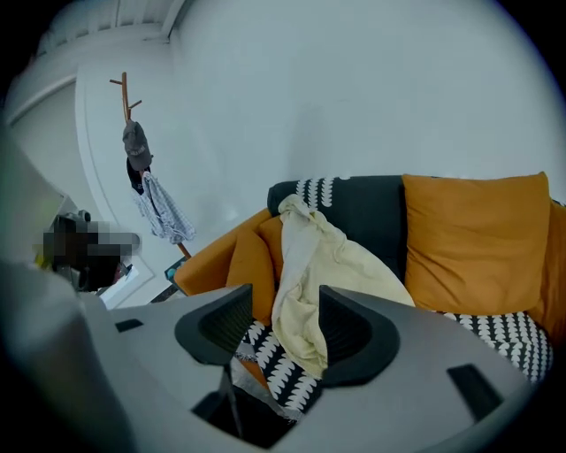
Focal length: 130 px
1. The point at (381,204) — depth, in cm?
~39.0 cm
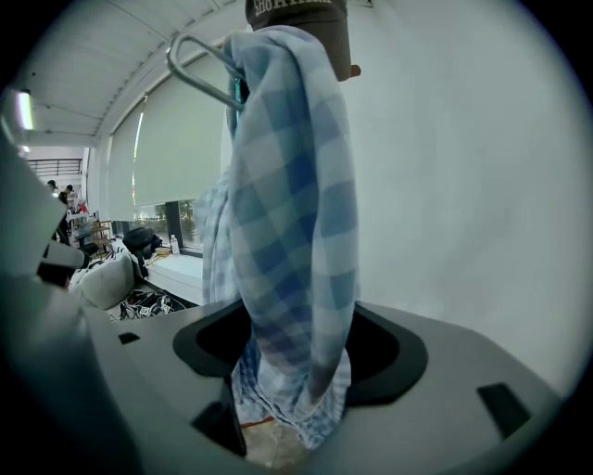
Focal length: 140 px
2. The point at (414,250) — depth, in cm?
~50.9 cm
